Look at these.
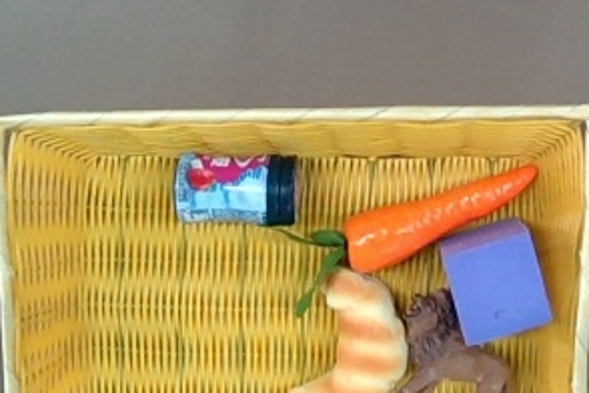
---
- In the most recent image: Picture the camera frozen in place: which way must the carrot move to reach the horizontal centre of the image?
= left
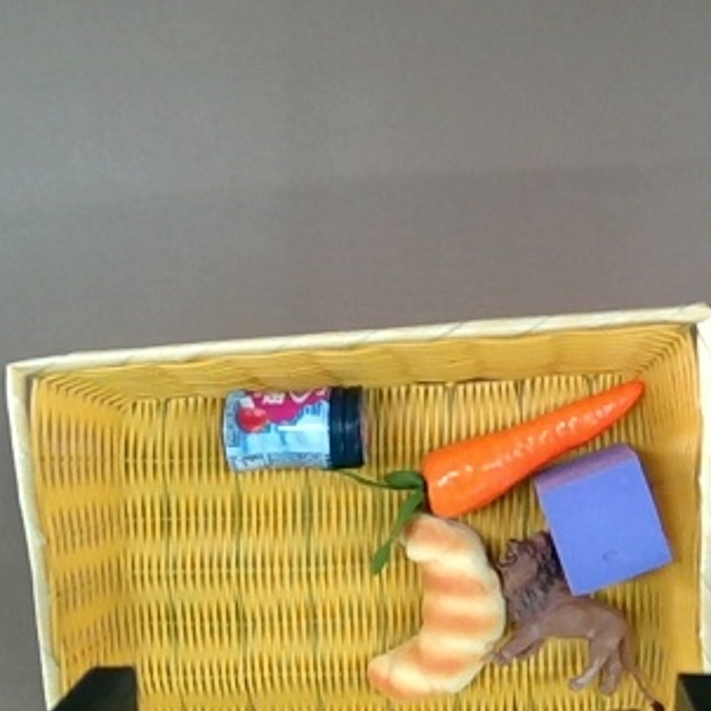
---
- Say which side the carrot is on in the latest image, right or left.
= right
